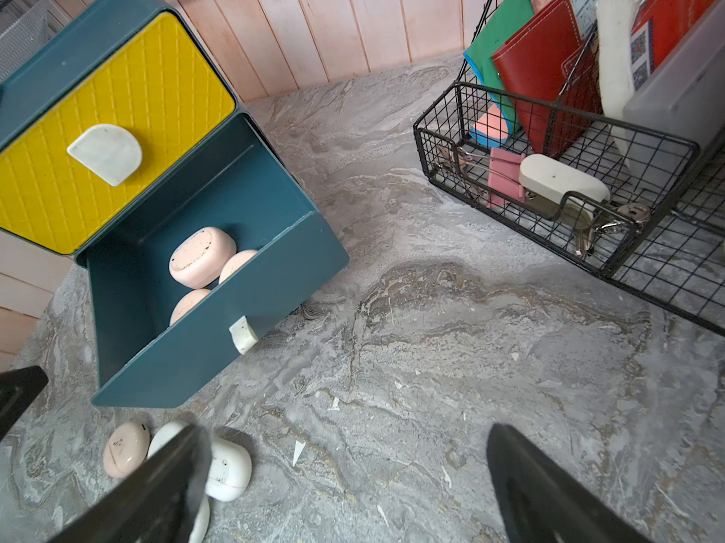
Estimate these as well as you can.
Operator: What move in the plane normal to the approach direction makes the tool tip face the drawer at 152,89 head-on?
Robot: 14.1 centimeters to the left / 9.7 centimeters up.
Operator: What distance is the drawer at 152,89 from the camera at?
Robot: About 21.2 centimeters.
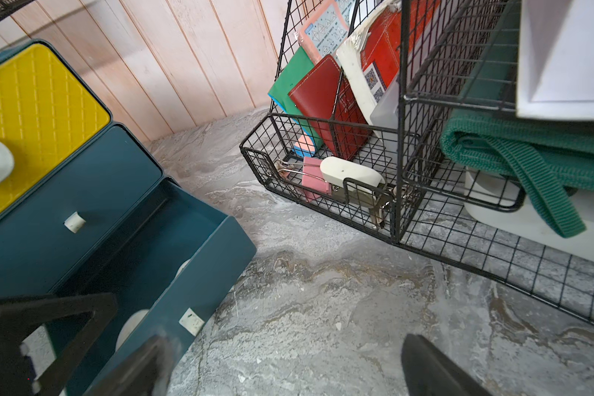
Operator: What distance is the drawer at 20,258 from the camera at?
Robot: About 22.4 centimeters.
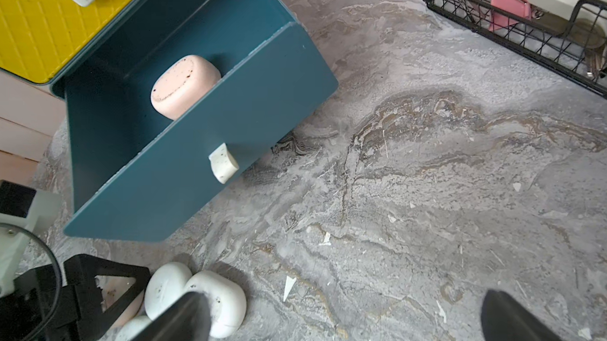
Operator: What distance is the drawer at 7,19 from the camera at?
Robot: About 19.7 centimeters.
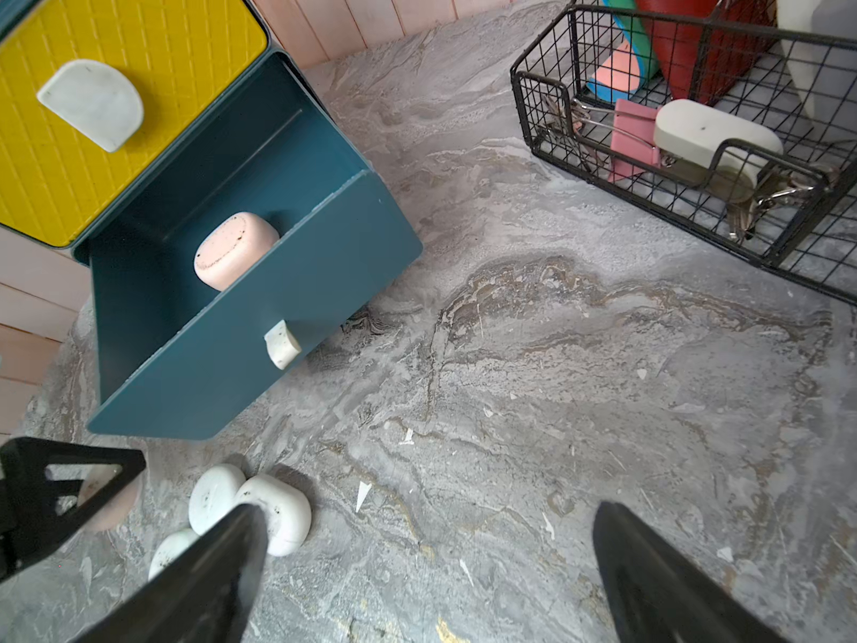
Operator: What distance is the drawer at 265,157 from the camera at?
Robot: About 30.9 centimeters.
